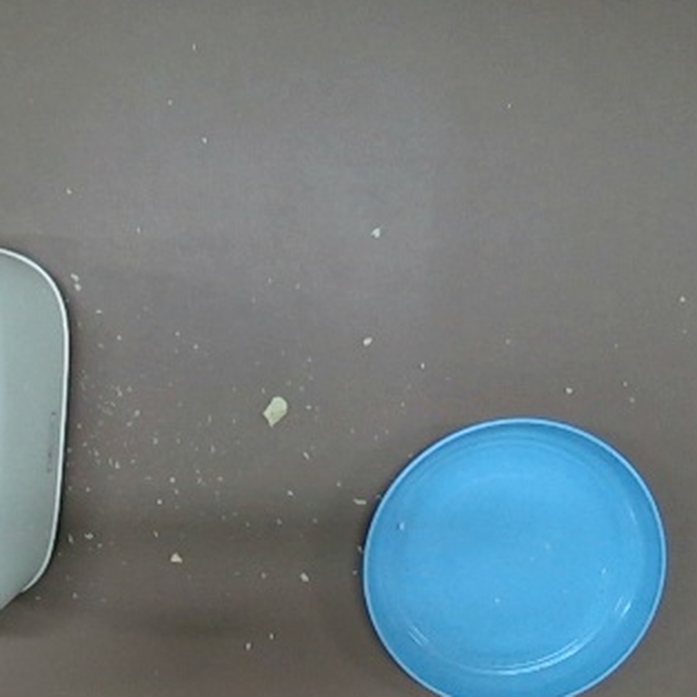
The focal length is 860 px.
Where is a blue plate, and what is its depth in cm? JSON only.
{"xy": [513, 562], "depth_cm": 58.1}
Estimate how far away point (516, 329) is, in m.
0.56
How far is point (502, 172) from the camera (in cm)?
54.4
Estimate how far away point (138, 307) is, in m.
0.56
